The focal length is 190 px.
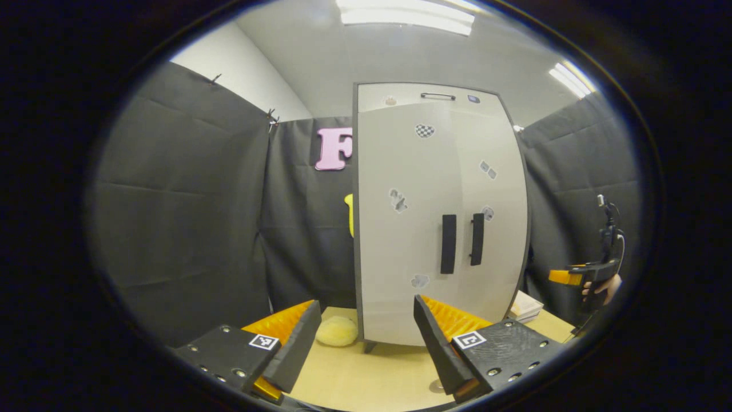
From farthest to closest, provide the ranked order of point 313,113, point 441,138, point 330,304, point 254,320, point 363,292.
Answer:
point 313,113, point 330,304, point 254,320, point 363,292, point 441,138

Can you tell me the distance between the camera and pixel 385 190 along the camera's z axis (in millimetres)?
454

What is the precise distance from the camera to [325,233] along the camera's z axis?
987mm

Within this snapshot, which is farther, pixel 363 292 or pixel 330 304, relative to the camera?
pixel 330 304

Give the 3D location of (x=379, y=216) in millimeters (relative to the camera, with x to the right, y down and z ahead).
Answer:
(37, 22, 458)

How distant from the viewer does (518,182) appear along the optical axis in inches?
16.42

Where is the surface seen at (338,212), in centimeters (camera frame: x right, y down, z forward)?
(-14.9, 2.4, 101.3)

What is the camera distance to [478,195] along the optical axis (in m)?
0.44

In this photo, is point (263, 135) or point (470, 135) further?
point (263, 135)

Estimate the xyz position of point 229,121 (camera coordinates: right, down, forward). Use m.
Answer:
(-0.765, -0.558, 0.700)

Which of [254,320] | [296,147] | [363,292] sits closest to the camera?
[363,292]

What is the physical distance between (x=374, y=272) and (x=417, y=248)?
0.438ft

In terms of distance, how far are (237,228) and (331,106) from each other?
265.1 cm

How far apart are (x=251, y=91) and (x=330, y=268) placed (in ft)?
6.27

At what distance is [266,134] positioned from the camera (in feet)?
3.46

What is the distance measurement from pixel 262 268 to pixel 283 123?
1.11 meters

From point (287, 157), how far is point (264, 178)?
8.45 inches

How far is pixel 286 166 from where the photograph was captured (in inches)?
41.18

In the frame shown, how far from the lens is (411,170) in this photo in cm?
43.7

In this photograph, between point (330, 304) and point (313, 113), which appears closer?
point (330, 304)

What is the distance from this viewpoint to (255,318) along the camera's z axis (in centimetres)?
68.6

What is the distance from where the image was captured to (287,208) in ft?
3.25

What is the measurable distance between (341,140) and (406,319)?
3.655ft
